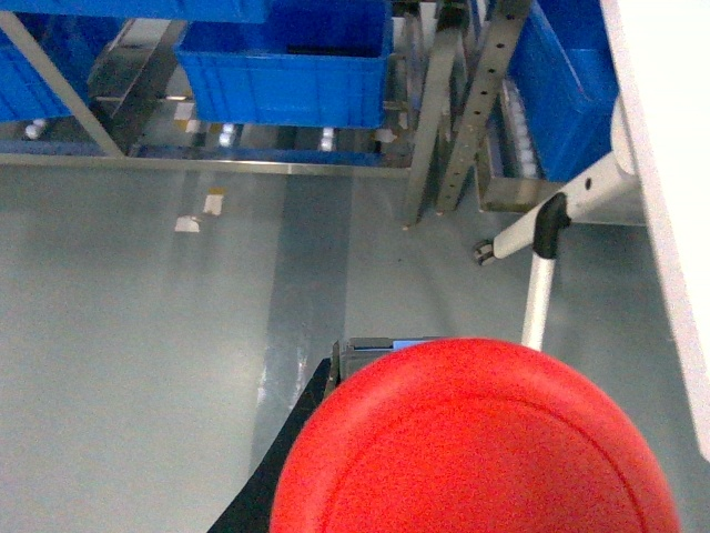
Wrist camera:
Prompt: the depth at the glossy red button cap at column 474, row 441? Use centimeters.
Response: 7.6 cm or so.

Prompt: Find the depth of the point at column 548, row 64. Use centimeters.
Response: 79.4 cm or so.

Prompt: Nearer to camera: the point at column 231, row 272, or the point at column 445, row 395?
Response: Looks like the point at column 445, row 395.

